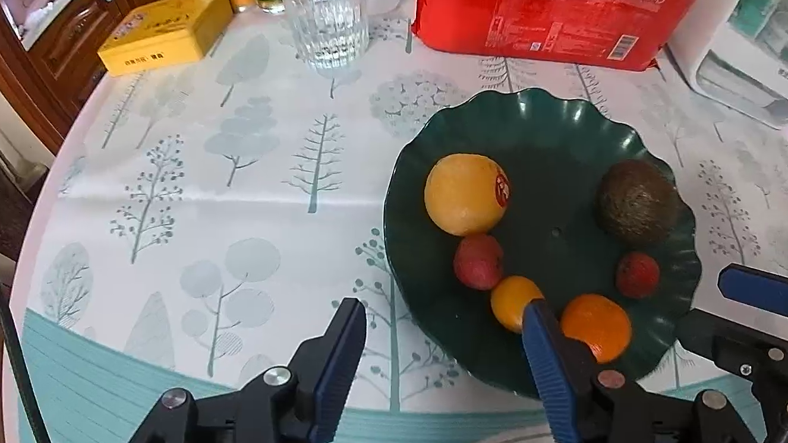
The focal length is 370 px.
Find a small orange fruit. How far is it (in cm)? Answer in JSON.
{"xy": [509, 303], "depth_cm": 20.6}
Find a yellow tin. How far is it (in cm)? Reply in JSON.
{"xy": [165, 30], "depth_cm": 29.1}
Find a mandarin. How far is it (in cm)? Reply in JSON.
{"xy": [598, 324], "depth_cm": 19.2}
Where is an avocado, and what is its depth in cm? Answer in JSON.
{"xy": [637, 199], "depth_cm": 21.9}
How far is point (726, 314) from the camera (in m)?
0.240
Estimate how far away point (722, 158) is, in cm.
32.2
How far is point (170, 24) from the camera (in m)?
0.297
